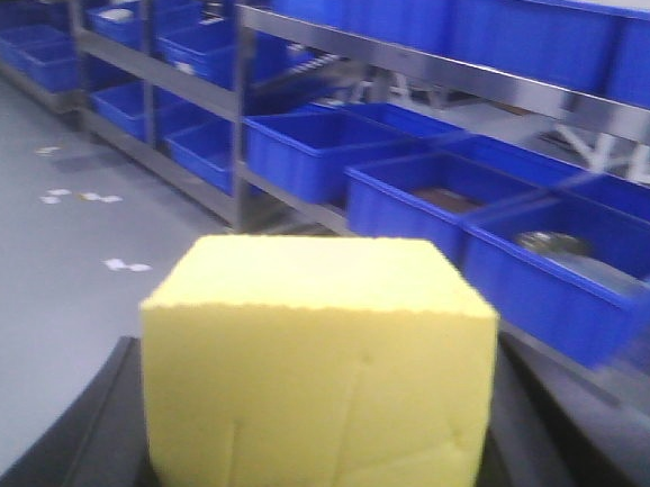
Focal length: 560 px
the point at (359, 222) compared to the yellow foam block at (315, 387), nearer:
the yellow foam block at (315, 387)
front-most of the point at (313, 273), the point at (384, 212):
the point at (313, 273)
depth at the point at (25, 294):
170cm
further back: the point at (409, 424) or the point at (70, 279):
the point at (70, 279)
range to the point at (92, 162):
250cm
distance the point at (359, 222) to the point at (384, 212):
10cm
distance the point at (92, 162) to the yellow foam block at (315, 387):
267cm
